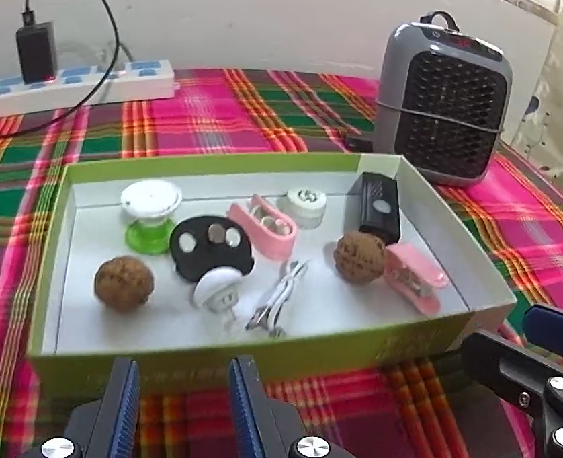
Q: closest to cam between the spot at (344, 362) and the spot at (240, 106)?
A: The spot at (344, 362)
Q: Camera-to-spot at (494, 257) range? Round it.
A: 0.29 meters
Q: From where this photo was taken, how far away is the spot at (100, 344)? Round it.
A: 0.18 meters
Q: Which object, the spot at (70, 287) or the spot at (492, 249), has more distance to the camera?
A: The spot at (492, 249)
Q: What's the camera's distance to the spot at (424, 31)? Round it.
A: 0.29 meters
